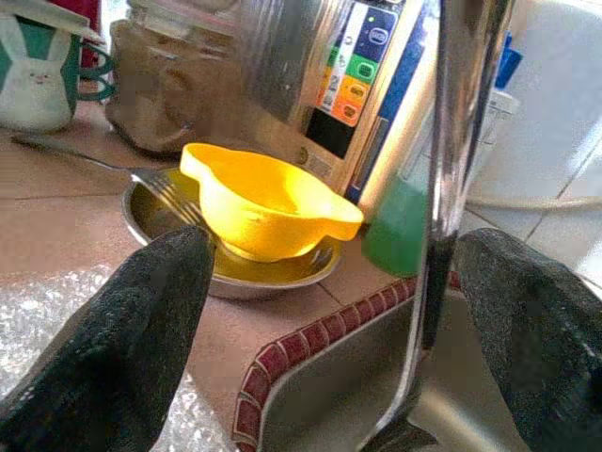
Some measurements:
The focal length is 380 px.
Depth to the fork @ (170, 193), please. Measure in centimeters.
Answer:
28.8 centimeters
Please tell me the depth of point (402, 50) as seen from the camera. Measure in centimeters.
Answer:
31.2 centimeters
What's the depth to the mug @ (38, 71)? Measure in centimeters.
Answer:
31.5 centimeters
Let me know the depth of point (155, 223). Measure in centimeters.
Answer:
27.5 centimeters
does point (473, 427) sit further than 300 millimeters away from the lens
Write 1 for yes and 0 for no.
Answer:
1
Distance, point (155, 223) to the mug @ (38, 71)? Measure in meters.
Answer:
0.176 meters
